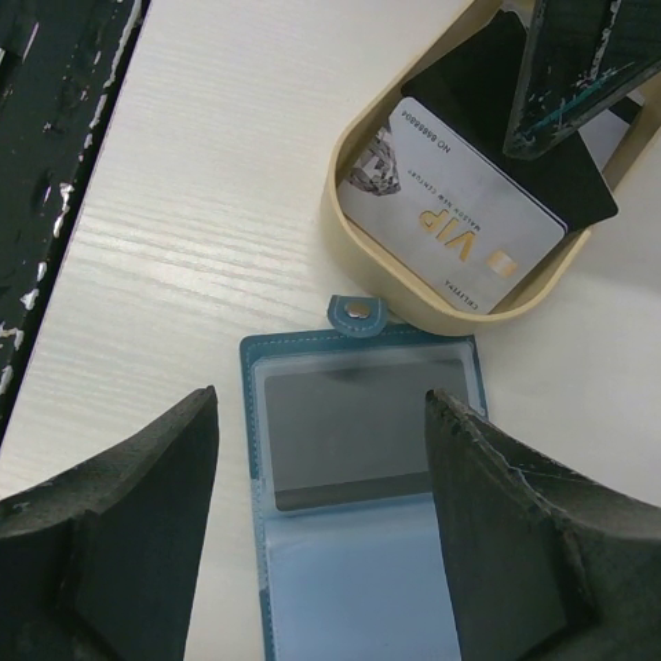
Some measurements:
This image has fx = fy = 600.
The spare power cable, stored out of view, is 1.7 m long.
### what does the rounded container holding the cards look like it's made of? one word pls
Plastic

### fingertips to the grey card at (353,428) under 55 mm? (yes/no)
no

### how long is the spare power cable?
1.7 m

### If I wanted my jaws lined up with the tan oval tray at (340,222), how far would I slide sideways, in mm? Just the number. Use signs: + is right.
7

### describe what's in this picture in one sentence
Dark gripper fingers are over a blue card holder with a clear window and a snap tab, next to a beige rounded container of cards on a pale wood-grain surface.

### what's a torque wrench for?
Tightening bolts to a set torque

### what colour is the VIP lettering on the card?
The VIP lettering is gold.

